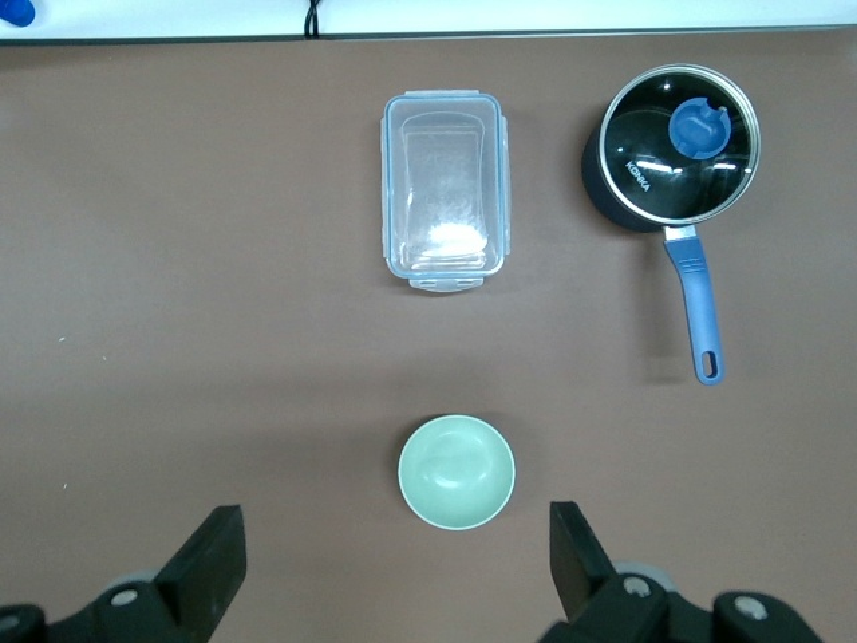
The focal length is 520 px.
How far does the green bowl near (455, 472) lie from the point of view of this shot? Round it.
Around 64cm.
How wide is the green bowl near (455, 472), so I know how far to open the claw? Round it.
Around 14cm.
